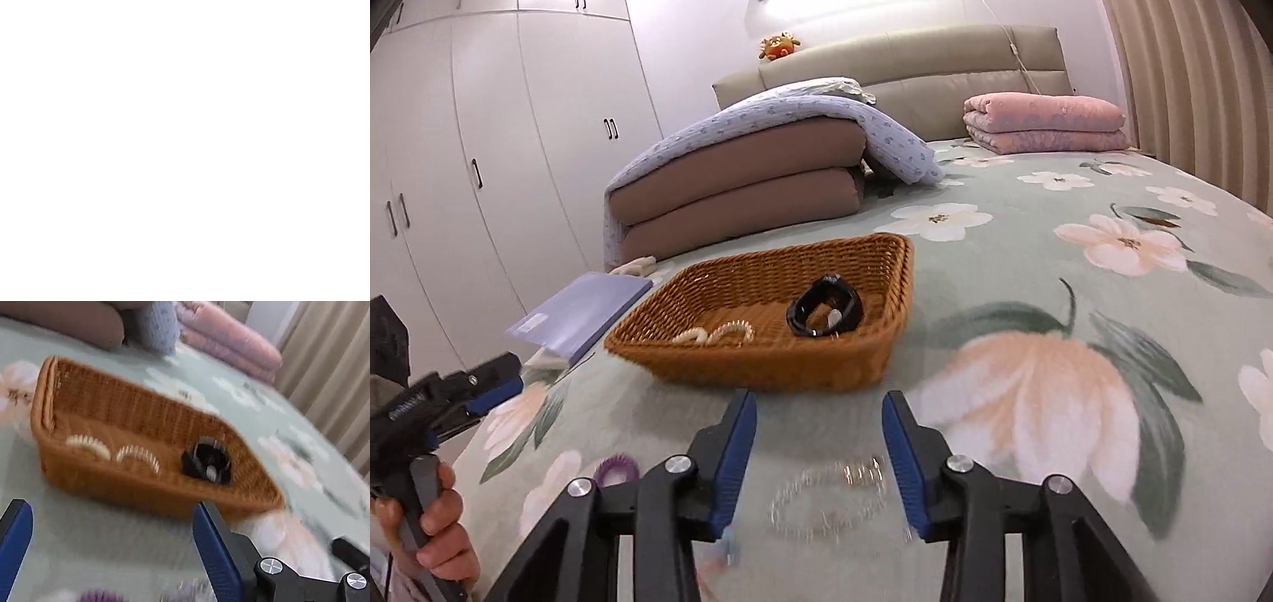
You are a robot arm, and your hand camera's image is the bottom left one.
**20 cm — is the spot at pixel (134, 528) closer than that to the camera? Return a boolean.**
False

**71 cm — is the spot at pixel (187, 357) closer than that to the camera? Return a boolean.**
False

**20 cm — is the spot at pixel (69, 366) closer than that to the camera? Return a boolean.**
False

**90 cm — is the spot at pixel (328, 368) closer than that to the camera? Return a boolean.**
False

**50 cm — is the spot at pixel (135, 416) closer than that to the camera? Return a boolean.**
True

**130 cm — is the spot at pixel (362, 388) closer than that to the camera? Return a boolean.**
False

